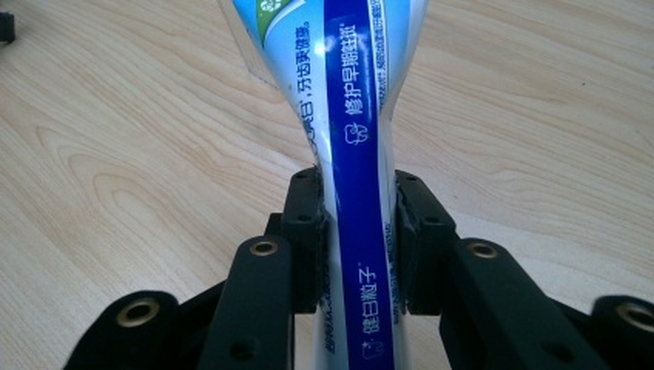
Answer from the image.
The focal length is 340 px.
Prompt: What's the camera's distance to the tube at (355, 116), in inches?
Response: 3.3

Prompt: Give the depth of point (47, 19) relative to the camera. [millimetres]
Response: 316

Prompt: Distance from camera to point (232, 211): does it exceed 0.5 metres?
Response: no

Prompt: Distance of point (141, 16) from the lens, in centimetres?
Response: 30.5

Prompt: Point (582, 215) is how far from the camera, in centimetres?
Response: 19.4

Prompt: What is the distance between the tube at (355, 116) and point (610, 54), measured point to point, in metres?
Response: 0.269

